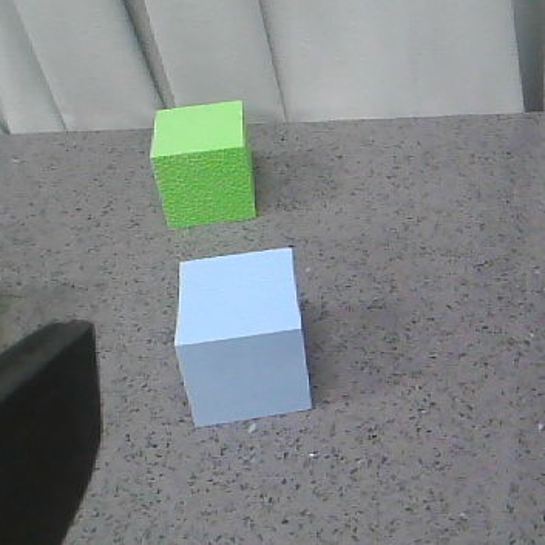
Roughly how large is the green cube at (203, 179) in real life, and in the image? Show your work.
True size ≈ 8.3 cm
Edges: (195, 105), (209, 223)
Size in pixels = sqrt((209 - 195)^2 + (223 - 105)^2) = 119 px
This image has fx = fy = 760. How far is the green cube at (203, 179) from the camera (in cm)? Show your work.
Depth = focal length * true size / size in pixels = 760 * 8.3 / 119 = 53.0 cm
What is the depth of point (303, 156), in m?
0.58
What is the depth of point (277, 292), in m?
0.38
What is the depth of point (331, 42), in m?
0.60
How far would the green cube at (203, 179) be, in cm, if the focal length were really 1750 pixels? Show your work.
Depth = focal length * true size / size in pixels = 1750 * 8.3 / 119 = 122.1 cm
